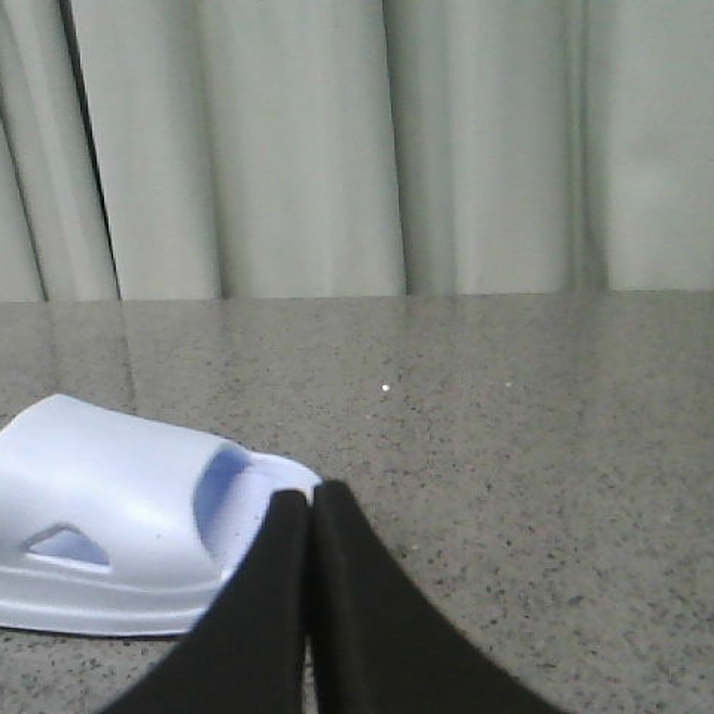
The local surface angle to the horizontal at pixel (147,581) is 79°.
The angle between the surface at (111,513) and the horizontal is 35°.
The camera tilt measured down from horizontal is 21°.
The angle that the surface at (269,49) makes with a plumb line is 3°.
